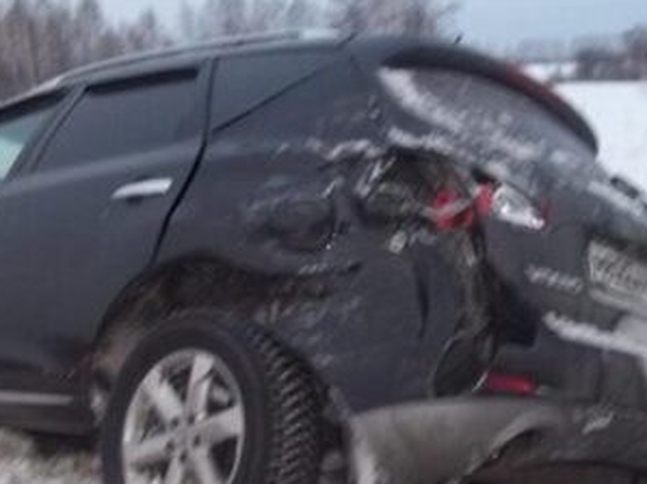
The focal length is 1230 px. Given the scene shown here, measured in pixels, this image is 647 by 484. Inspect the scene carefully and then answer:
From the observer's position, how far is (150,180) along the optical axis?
389 cm

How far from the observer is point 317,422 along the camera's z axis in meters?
3.32

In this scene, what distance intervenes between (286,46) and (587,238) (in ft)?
3.85

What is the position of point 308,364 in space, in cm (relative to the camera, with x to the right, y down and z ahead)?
(-4, 33, 334)

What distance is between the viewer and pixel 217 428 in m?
3.34

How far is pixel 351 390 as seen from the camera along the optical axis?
3267 mm

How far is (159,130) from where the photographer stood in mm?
4129

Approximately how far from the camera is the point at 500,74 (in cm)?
415

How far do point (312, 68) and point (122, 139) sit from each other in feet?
2.59

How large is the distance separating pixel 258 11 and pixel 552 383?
242ft

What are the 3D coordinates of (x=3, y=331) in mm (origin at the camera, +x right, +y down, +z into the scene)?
(-1078, 303, 4171)

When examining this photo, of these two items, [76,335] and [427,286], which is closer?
[427,286]

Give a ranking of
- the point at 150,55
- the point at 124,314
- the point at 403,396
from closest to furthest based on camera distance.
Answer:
the point at 403,396 < the point at 124,314 < the point at 150,55

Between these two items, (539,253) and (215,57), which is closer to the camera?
(539,253)

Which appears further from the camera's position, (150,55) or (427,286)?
(150,55)

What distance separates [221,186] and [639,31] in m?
57.0

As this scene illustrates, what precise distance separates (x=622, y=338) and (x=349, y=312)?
826 mm

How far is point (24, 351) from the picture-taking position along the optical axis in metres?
4.08

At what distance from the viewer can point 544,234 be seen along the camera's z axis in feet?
11.1

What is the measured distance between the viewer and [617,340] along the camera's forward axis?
3.50 meters

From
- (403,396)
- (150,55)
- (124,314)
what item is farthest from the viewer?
(150,55)

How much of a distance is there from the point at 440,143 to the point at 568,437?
2.90ft

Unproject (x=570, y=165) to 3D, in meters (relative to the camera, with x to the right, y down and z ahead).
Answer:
(0.75, -0.23, 3.76)
